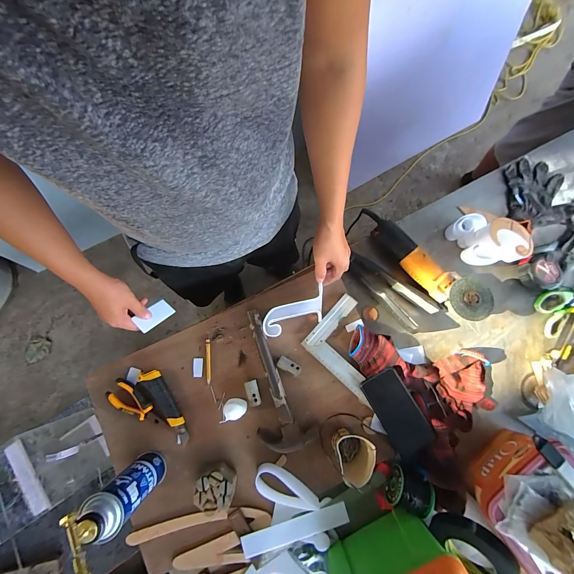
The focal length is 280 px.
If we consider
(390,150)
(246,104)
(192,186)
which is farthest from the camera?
(390,150)

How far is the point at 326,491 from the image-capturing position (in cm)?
57.1

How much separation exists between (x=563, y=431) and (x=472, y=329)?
23.1cm

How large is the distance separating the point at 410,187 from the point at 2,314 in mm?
2143

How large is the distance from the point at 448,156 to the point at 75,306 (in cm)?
204.4

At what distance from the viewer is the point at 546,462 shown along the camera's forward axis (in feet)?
1.592

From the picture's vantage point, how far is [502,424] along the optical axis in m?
0.613

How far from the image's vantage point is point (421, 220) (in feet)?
2.241

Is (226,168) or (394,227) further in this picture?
(394,227)

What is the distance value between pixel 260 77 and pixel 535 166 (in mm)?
793

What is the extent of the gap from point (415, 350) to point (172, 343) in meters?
0.541

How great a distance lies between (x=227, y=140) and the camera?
28.3 cm

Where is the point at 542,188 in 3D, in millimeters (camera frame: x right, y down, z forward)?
(619, -240, 687)

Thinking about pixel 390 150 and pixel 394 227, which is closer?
pixel 394 227

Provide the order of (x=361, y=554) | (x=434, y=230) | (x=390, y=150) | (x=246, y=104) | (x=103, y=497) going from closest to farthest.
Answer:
(x=246, y=104) < (x=103, y=497) < (x=361, y=554) < (x=434, y=230) < (x=390, y=150)

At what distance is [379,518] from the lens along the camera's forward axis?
1.892ft

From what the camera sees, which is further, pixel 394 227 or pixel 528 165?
pixel 528 165

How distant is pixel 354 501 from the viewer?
0.559 m

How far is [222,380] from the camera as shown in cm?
60.9

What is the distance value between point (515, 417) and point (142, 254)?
2.748 ft

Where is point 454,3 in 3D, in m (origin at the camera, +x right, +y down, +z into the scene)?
(0.588, -0.997, 0.994)

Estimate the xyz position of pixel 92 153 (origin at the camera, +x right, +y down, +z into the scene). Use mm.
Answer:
(-164, -113, 239)

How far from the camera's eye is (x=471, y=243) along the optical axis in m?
0.613
